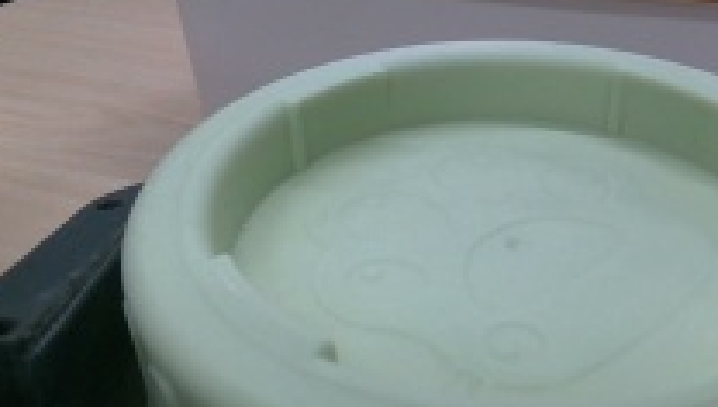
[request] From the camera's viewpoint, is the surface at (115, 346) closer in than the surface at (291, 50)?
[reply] yes
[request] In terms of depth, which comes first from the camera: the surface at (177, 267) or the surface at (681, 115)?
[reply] The surface at (177, 267) is nearer the lens.
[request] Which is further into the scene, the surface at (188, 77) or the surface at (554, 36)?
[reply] It's the surface at (188, 77).
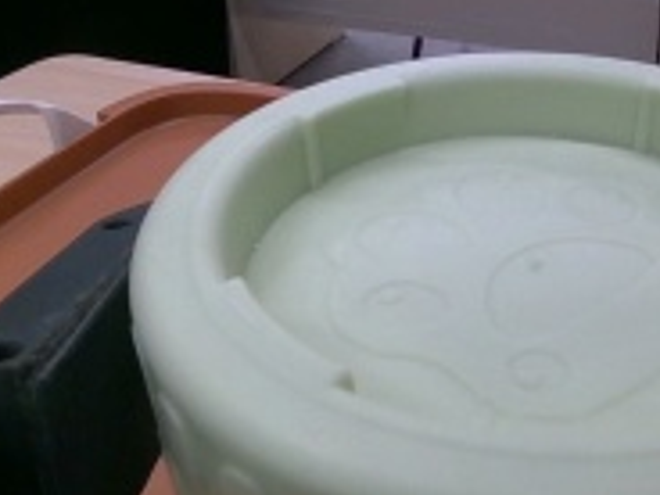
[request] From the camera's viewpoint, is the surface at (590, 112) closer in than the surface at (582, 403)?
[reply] no
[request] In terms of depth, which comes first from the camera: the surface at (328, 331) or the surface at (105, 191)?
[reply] The surface at (328, 331) is nearer the lens.
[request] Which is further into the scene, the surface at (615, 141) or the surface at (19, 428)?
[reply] It's the surface at (615, 141).
